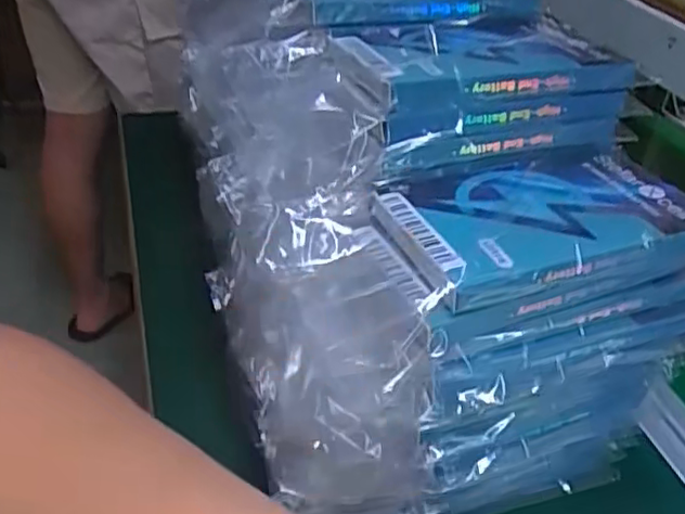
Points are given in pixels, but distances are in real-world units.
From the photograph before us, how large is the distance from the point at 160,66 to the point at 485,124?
2.817 feet

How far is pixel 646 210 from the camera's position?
0.946 feet

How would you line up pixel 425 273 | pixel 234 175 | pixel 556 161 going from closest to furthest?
pixel 425 273
pixel 556 161
pixel 234 175

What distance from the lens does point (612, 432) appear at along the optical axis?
0.365 metres

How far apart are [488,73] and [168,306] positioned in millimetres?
959

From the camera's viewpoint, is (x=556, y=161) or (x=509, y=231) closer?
(x=509, y=231)

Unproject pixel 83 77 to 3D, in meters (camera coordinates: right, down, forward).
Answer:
(-0.455, -0.316, 1.233)

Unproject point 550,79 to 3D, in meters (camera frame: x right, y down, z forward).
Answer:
(0.095, -0.081, 0.309)

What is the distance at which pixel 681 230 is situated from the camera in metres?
0.278

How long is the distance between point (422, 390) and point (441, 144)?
107 mm

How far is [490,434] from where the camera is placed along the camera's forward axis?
0.994ft

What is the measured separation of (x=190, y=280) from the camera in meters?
1.085

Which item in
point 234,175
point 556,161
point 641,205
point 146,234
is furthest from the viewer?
point 146,234

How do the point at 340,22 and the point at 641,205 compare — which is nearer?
the point at 641,205

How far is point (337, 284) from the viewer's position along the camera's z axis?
0.942 feet

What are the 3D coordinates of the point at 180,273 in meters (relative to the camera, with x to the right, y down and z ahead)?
(-0.254, 0.027, 1.081)

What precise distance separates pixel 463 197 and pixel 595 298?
7.1cm

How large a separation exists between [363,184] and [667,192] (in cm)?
13.7

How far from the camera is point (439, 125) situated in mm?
289

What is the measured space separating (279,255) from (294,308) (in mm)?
38

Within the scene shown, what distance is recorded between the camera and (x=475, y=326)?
261mm

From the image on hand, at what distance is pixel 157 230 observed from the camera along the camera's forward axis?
101.5 cm

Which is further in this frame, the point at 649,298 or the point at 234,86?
the point at 234,86
